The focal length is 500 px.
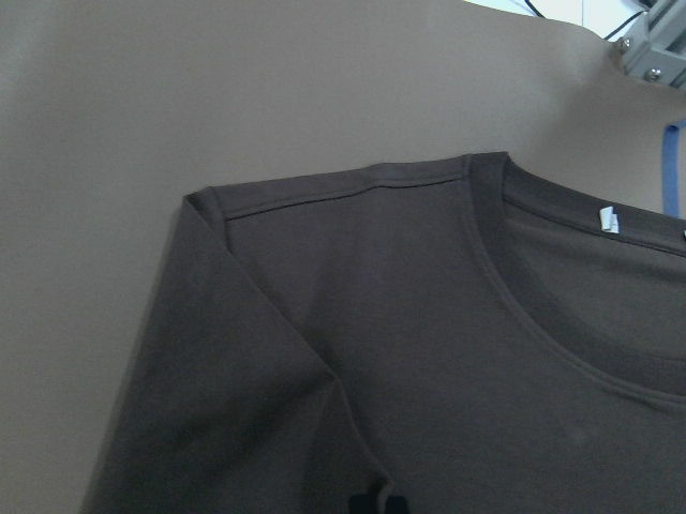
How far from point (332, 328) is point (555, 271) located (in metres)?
0.119

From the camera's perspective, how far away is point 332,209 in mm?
247

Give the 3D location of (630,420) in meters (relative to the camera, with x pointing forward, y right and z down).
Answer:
(0.226, 0.130, 0.073)

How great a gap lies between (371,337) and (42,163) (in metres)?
0.173

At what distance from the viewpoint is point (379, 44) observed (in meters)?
0.296

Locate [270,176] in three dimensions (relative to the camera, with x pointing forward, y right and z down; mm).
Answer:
(249, -36, -42)

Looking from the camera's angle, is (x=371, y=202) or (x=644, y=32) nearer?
(x=371, y=202)

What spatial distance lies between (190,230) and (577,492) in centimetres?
20.3

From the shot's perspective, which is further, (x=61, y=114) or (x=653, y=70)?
(x=653, y=70)

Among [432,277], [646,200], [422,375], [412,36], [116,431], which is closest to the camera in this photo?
[116,431]

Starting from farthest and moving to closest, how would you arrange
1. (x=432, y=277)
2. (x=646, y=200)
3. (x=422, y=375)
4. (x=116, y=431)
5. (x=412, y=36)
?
(x=412, y=36), (x=646, y=200), (x=432, y=277), (x=422, y=375), (x=116, y=431)

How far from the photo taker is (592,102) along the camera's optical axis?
303mm

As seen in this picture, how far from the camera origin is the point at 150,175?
23.9cm

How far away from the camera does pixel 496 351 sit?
23.0 centimetres

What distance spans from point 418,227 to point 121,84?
0.557ft

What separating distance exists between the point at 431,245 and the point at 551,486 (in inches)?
4.62

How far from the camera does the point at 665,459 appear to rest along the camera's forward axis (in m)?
0.221

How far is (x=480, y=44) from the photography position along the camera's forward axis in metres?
0.309

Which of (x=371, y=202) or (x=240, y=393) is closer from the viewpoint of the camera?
(x=240, y=393)

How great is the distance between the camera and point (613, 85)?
0.311 metres

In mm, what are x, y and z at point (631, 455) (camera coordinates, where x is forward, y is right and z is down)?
(219, 127, 86)

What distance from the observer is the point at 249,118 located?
26.1cm

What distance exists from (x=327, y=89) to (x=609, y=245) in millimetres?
173
